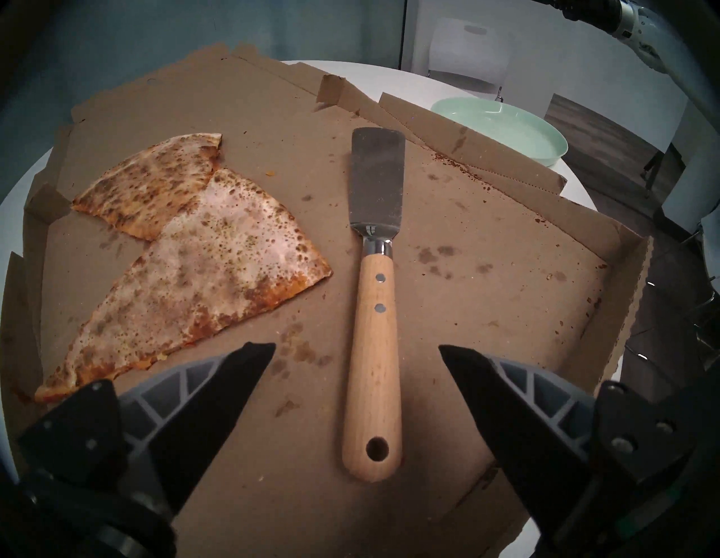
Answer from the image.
Of the two, the spot at (102, 354) and the spot at (347, 70), the farther is the spot at (347, 70).
Measured point to point, the spot at (102, 354) and the spot at (183, 159) are 0.215 metres apart.
In camera coordinates, the spot at (183, 159) has a depth of 0.266 metres.
Of the spot at (368, 143) and the spot at (418, 351), the more remote from the camera is the spot at (368, 143).
Taking the spot at (462, 351) as the reference, the spot at (375, 285) is farther away by 0.065 metres.
The segment joining the spot at (368, 143) and the spot at (462, 351) has a length of 0.235 metres.
